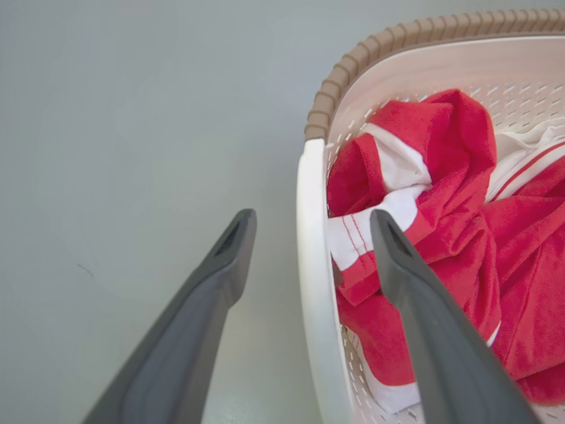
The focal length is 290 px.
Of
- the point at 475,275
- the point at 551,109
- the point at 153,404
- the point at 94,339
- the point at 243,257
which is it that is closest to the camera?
the point at 153,404

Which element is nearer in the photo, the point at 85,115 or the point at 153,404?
the point at 153,404

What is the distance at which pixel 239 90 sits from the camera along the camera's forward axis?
26.7 cm

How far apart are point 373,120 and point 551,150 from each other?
14.0 centimetres

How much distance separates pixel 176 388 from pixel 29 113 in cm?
32.5

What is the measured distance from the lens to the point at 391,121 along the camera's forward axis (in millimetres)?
149

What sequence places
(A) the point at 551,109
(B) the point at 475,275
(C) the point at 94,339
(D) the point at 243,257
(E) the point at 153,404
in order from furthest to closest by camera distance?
(C) the point at 94,339 → (A) the point at 551,109 → (B) the point at 475,275 → (D) the point at 243,257 → (E) the point at 153,404

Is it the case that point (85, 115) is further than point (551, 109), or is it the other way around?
point (85, 115)

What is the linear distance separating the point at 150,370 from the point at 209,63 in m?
0.279

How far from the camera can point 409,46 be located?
13.4 cm

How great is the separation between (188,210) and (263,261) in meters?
0.078

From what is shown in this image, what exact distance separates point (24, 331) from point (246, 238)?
0.857 ft

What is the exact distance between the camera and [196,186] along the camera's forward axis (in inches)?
10.02

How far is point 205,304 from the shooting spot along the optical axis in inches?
2.86

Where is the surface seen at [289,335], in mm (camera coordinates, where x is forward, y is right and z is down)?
(234, 6, 100)

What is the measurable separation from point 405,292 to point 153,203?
0.230 metres

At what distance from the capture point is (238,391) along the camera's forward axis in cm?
23.0

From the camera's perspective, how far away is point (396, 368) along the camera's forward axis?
0.515ft

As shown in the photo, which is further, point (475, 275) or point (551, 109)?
point (551, 109)

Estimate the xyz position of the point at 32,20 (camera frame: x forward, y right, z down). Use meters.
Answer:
(0.284, -0.254, -0.194)

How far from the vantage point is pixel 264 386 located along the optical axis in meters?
0.231

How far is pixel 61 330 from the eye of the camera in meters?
0.240

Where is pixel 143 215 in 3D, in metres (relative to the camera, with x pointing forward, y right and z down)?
(0.252, -0.118, 0.003)
